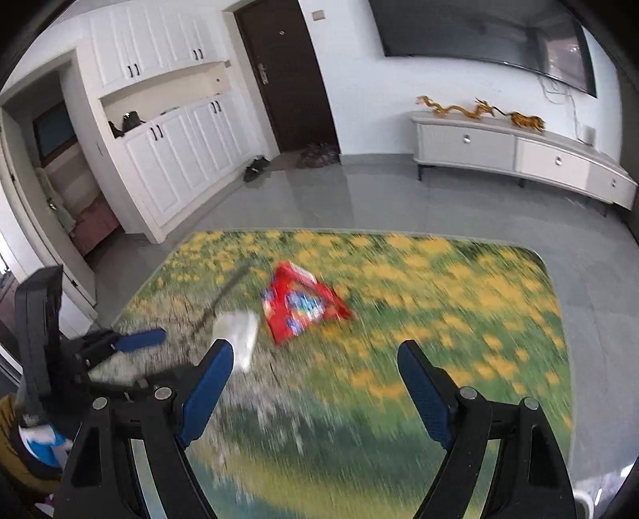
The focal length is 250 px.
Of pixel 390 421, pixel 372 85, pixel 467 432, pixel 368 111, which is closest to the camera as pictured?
pixel 467 432

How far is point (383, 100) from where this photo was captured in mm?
1292

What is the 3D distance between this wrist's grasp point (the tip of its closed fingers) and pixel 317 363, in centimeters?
7.8

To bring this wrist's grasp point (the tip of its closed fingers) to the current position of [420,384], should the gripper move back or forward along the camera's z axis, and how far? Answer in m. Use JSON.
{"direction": "back", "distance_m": 0.048}

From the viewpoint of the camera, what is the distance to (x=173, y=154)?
1588mm

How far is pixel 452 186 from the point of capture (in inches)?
48.57

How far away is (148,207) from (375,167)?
174.6cm

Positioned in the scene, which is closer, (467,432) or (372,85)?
(467,432)

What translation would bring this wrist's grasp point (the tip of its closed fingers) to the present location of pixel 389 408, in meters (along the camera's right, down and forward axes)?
(0.053, 0.058, 0.026)

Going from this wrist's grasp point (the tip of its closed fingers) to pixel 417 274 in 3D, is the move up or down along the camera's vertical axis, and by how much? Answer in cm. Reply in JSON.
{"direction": "up", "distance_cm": 4.1}

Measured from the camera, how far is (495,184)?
3.823ft

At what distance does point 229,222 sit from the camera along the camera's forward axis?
154.4 cm

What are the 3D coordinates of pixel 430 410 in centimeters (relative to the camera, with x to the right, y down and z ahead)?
(4.1, 4.6, 7.1)

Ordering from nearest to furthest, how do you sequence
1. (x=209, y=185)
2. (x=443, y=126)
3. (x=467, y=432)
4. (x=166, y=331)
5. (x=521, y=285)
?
(x=467, y=432) → (x=521, y=285) → (x=166, y=331) → (x=443, y=126) → (x=209, y=185)

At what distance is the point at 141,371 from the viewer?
0.753ft

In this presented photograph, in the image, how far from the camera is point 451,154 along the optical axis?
3.709 ft

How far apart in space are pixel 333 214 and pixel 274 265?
3.351 ft

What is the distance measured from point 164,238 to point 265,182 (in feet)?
3.19

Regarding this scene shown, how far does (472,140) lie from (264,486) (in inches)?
61.74

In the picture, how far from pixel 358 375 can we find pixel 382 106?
1.74 metres

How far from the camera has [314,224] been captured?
1.25m

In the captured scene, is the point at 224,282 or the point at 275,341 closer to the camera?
the point at 275,341

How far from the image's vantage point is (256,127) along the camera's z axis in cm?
224.7

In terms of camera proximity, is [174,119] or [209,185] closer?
[174,119]

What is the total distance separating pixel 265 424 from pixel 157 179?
2020 millimetres

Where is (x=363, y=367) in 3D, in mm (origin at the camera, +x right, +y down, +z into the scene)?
(39, 72, 185)

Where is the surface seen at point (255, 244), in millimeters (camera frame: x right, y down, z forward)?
(-91, -50, 361)
